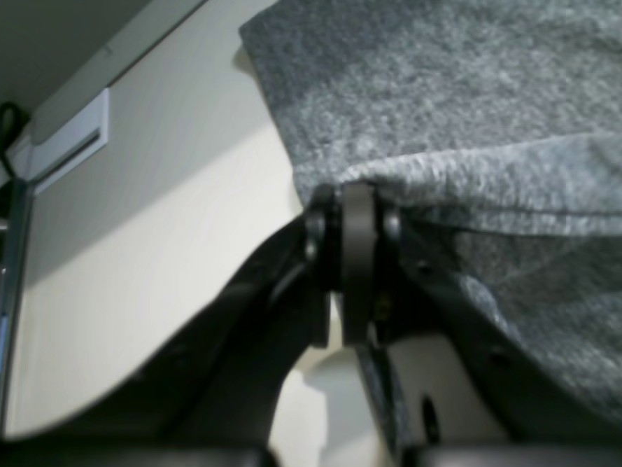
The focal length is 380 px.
Find the depth of the spot at 444,430. -> 69 mm
200 mm — is the spot at 133,56 closer than that to the camera? Return a boolean. -> False
depth from camera for the spot at 554,68 -> 163 mm
Who is nearer to the camera, the spot at 370,391 or the spot at 287,286? -> The spot at 287,286
Depth to the spot at 193,59, please. -> 334 mm
How far from the camera would you say the spot at 583,258 is? -> 128 mm
